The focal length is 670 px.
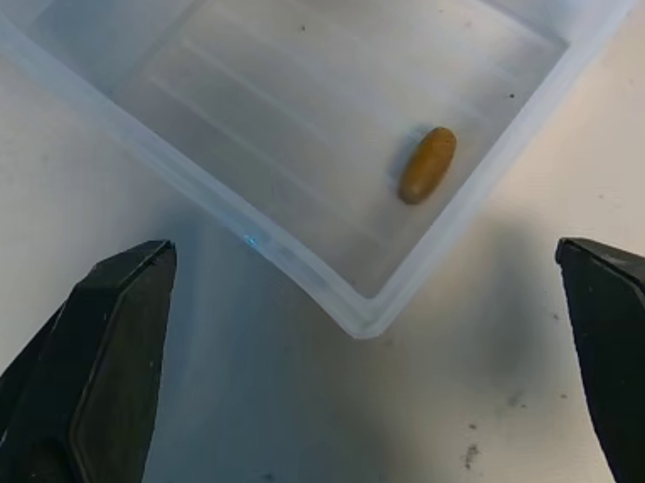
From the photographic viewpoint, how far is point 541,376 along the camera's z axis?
5.81 inches

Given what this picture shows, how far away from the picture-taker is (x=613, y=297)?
0.106 meters

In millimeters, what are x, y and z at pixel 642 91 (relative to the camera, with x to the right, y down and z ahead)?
(81, -38, 167)

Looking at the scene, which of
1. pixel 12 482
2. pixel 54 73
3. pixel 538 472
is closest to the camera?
pixel 12 482

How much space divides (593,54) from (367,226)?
0.075 metres

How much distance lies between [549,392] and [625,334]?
0.048 meters

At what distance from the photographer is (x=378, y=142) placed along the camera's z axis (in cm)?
17.2

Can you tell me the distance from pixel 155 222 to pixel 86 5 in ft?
0.259

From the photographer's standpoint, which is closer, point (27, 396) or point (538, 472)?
point (27, 396)

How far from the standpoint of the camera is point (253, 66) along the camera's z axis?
0.185 metres

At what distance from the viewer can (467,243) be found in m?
0.160

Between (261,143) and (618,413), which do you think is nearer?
(618,413)

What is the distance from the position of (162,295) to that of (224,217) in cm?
5.3

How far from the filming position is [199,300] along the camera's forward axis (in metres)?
0.164

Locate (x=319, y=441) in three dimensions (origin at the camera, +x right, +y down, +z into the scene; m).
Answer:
(-0.001, 0.045, 0.149)

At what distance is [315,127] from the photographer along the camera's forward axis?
17.5 centimetres

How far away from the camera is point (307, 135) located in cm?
17.5

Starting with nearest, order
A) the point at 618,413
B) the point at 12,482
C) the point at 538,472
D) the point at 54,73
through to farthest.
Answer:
the point at 12,482 → the point at 618,413 → the point at 538,472 → the point at 54,73

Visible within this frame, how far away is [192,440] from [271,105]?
8.8 cm

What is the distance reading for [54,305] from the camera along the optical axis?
168 millimetres

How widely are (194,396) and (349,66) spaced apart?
9.5cm

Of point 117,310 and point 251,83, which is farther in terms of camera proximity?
point 251,83

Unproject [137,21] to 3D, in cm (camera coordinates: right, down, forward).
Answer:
(-5.5, -6.6, 19.5)
